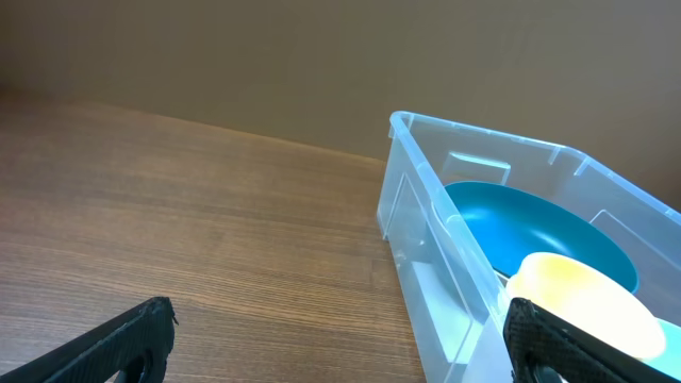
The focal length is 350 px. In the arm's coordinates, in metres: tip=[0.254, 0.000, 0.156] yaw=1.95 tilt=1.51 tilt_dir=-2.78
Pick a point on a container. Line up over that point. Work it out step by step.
Container: at (445, 152)
Going straight down, the gripper lands: below the image
Offset right in the image ≈ 0.155 m
Offset up in the image ≈ 0.354 m
Image right, in the arm's axes = (cos(yaw), sin(yaw)) = (cos(1.95), sin(1.95)) = (-0.370, 0.929)
Image up, in the arm's axes = (-sin(yaw), cos(yaw)) = (-0.929, -0.370)
Move = offset right × image right + offset up × image up = 0.155 × (-0.370, 0.929) + 0.354 × (-0.929, -0.370) = (-0.386, 0.013) m
Target = tip + move = (0.254, 0.000) + (-0.386, 0.013) = (-0.132, 0.013) m
Length of the move = √((-0.386)² + 0.013²) = 0.386 m
Lined up before the move (within 0.02 m)? 0.386 ≥ 0.02, so no
